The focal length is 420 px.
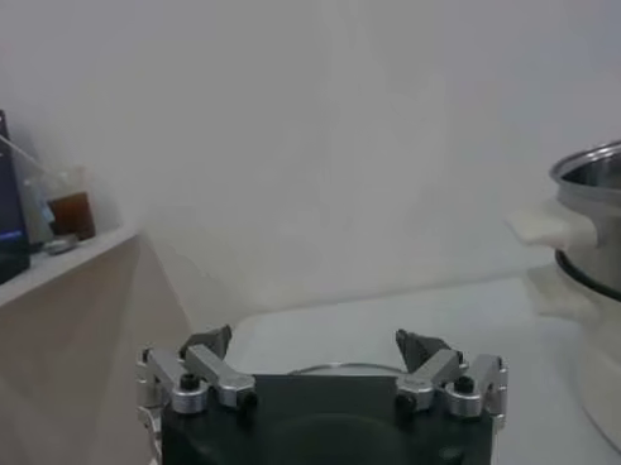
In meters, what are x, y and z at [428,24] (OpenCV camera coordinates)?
(0.169, -0.300, 0.603)

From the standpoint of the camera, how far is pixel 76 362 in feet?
2.850

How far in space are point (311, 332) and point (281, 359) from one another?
2.73 inches

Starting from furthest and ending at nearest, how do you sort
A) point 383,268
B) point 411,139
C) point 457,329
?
point 383,268 > point 411,139 > point 457,329

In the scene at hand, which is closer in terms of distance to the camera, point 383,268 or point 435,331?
point 435,331

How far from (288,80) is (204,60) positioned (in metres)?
0.145

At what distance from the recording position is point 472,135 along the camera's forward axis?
0.630 meters

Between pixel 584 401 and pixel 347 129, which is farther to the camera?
pixel 347 129

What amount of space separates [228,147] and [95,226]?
0.311 meters

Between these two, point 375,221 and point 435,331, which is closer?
point 435,331

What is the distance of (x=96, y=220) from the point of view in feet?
2.551

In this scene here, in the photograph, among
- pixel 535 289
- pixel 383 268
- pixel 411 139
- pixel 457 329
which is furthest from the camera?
pixel 383 268

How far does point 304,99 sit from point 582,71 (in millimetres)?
395

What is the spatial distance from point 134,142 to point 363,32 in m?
0.427

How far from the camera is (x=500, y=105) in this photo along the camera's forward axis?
2.011 ft

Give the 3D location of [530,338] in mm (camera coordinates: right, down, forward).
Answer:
(263, 126, 502)

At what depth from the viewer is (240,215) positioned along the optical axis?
2.378 feet

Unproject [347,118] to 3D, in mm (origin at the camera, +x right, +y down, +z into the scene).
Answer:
(57, -179, 655)

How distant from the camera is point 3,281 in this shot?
0.538 m

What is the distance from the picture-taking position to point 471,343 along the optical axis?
0.522 m

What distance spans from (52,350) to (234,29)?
755mm

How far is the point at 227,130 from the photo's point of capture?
693 millimetres

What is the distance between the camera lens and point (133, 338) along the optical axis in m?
0.828
